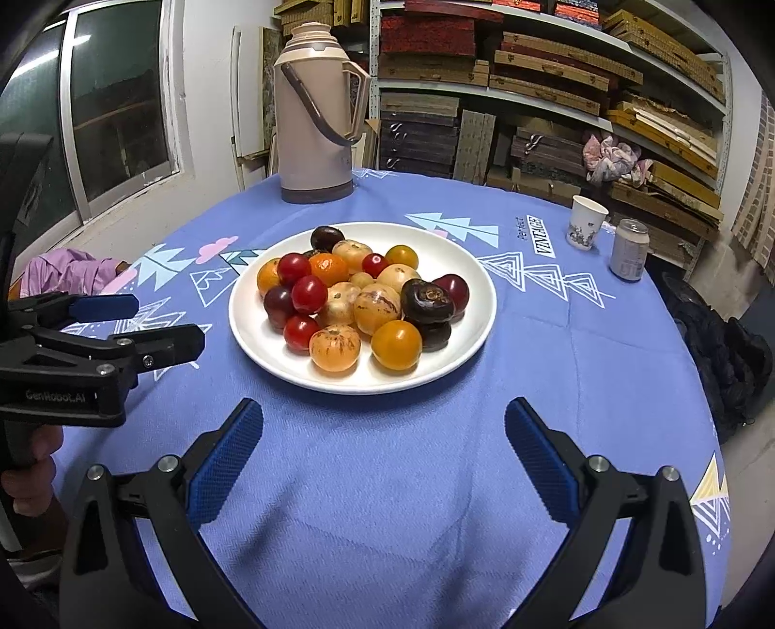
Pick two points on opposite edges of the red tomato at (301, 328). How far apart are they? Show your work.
Physical span ≈ 3.1 cm
Edges: (291, 348), (308, 316)
Apparent span = sqrt((308 - 291)^2 + (348 - 316)^2) = 36 px
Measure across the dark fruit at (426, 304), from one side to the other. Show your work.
Physical span ≈ 3.4 cm
Edges: (420, 323), (433, 283)
Apparent span = sqrt((433 - 420)^2 + (323 - 283)^2) = 42 px
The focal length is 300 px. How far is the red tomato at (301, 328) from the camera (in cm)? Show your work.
Distance from the camera = focal length * physical span / apparent span = 300 * 3.1 / 36 = 25.8 cm
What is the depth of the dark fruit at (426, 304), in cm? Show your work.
Distance from the camera = focal length * physical span / apparent span = 300 * 3.4 / 42 = 24.3 cm
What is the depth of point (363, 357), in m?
0.248
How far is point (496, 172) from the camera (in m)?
1.334
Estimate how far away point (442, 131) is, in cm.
122.1
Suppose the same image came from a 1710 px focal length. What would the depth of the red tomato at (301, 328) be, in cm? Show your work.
Distance from the camera = focal length * physical span / apparent span = 1710 * 3.1 / 36 = 147.2 cm
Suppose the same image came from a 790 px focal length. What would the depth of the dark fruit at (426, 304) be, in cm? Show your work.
Distance from the camera = focal length * physical span / apparent span = 790 * 3.4 / 42 = 64.0 cm
